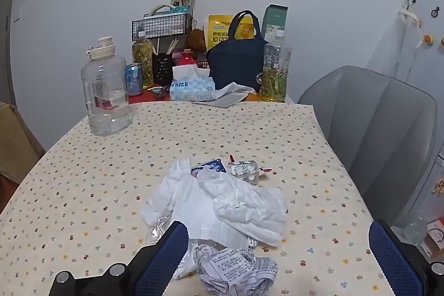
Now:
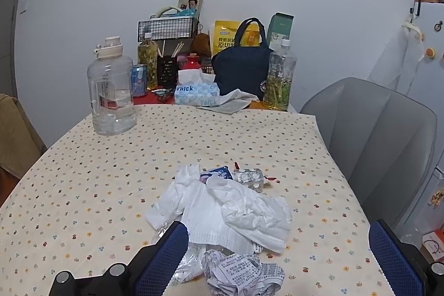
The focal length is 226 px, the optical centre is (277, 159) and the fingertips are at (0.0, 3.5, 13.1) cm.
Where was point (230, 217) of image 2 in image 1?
[222, 210]
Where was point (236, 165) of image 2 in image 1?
[231, 157]
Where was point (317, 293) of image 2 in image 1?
[315, 288]
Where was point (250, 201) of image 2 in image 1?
[242, 193]
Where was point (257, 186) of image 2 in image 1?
[252, 178]
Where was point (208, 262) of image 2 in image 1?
[199, 258]
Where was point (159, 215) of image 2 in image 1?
[152, 212]
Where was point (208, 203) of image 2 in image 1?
[200, 197]
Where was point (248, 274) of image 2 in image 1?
[240, 269]
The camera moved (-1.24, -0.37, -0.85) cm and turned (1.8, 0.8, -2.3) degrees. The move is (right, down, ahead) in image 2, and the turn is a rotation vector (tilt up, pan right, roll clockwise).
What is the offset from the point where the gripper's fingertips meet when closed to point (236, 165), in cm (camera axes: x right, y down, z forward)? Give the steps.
In image 1: (231, 157)
Lens distortion: small
Without the rotation = (231, 157) rotated by (-1.8, -0.8, 2.3) degrees = (228, 162)
Disparity in x = 228 - 236 = -8 px, too small to triangulate
Depth by eye ~ 38.9 cm
Right of the camera = (x - centre x) * depth / focal length = (236 - 277) * 38.9 / 226 = -7.1 cm
Down from the camera = (y - centre y) * depth / focal length = (165 - 159) * 38.9 / 226 = 1.0 cm
Offset = (right, down, depth) - fingertips = (-7.1, 1.0, 38.9) - (0.0, 3.5, 13.1) = (-7.1, -2.5, 25.8) cm
If I closed now, would that point be between the fingertips? no
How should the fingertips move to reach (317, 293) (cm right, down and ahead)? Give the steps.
In image 1: (315, 288)
Lens distortion: too large to triangulate
Depth by eye ~ 21.4 cm
Right of the camera ~ 4.4 cm
Down from the camera ~ 14.9 cm
Offset = (right, down, depth) - fingertips = (4.4, 14.9, 21.4) - (0.0, 3.5, 13.1) = (4.4, 11.4, 8.3) cm
If I closed now, would that point be between the fingertips? no
